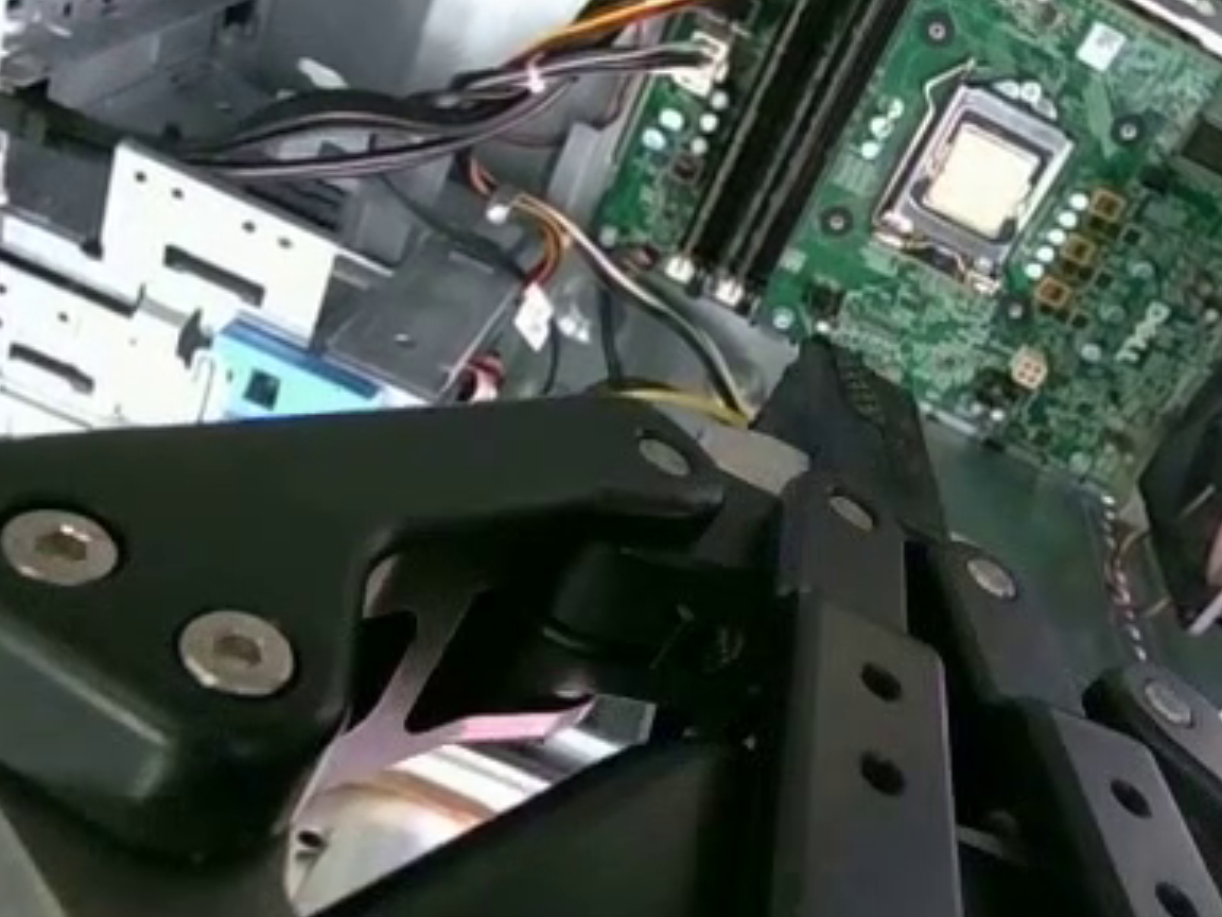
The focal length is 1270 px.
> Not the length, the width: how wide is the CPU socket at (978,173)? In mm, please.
~49 mm
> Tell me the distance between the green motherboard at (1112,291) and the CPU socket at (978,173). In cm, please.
~6.9 cm
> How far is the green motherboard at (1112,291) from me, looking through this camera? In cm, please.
~46.5 cm
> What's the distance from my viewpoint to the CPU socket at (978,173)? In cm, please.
~44.1 cm
